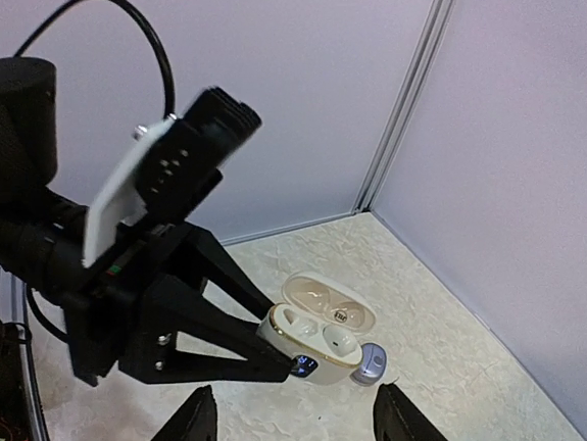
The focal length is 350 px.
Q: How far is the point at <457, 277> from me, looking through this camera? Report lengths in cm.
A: 65.0 cm
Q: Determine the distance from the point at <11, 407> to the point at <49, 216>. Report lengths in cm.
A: 30.8 cm
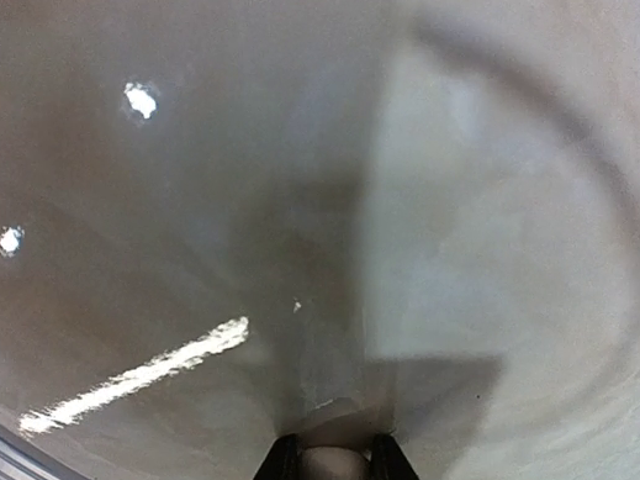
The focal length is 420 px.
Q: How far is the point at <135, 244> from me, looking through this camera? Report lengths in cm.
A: 6.1 cm
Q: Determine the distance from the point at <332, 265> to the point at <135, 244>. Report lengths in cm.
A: 3.1 cm
